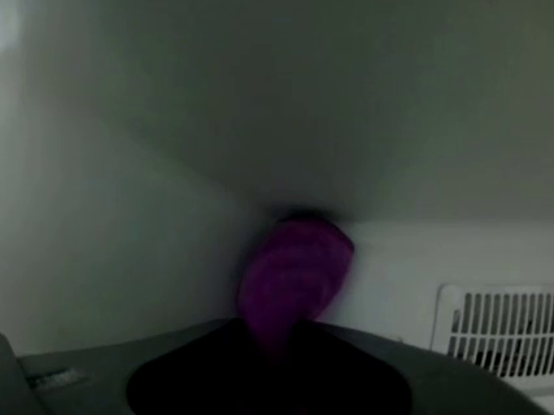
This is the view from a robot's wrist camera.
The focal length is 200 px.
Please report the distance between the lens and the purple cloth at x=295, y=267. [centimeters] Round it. Roughly 11 centimeters
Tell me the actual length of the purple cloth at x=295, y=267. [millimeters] Roughly 78 millimeters
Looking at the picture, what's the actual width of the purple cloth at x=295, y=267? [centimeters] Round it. Roughly 6 centimeters
